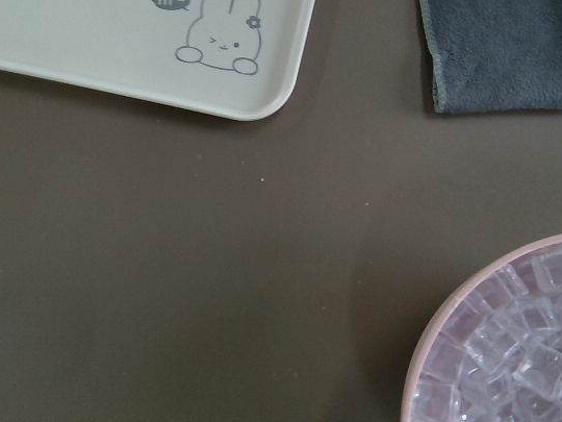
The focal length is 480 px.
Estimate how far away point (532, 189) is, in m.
0.338
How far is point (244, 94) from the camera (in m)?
0.343
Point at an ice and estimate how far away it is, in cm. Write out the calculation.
Pixel: (543, 371)
Endpoints: (534, 390), (556, 350)
Apparent size = √((556 - 534)² + (390 - 350)²) = 46 px
True size ≈ 2.6 cm
Distance = focal length · true size / apparent size = 480 · 2.6 / 46 = 27.1 cm
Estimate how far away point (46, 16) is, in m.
0.349
